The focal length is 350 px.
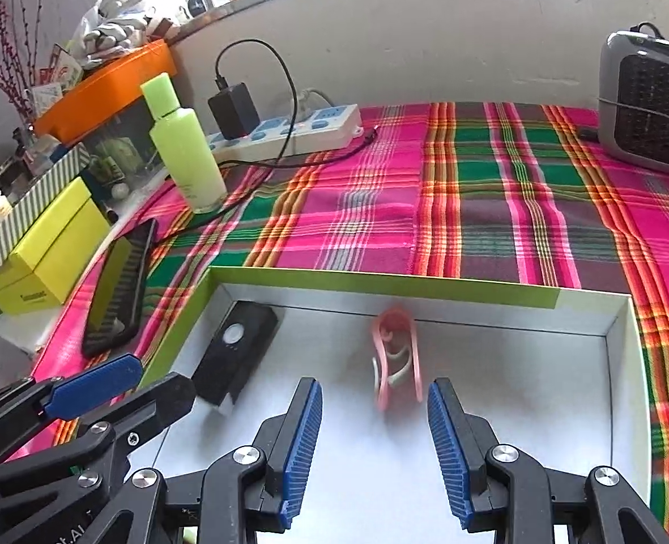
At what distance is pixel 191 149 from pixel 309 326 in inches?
8.80

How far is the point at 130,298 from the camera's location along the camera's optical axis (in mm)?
272

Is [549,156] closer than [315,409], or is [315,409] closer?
[315,409]

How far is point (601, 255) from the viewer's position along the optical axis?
17.8cm

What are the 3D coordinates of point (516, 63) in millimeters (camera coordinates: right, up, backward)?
(251, 310, -388)

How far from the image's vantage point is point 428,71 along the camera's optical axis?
1.454ft

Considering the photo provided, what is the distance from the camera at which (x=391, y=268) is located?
0.22m

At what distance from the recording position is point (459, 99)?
458 millimetres

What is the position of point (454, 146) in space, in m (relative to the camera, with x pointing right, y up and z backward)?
(0.114, 0.125, -0.313)

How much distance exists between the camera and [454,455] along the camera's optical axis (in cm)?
7.4

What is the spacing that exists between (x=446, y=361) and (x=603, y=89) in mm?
287

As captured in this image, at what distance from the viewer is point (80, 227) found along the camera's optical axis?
1.240 ft

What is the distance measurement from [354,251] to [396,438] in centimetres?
13.1

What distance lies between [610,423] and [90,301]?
448 millimetres

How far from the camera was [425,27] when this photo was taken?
397mm

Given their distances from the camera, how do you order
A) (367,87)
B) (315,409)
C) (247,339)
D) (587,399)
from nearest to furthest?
(315,409) → (587,399) → (247,339) → (367,87)

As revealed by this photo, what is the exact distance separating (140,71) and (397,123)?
1.333ft

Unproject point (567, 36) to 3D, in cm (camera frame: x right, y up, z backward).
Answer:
(31.2, 34.6, -32.4)

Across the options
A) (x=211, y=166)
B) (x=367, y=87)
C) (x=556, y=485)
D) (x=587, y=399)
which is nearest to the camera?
(x=556, y=485)

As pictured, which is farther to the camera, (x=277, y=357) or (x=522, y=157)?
(x=522, y=157)

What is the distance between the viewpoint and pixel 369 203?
27.4 centimetres

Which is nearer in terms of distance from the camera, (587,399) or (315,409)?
(315,409)
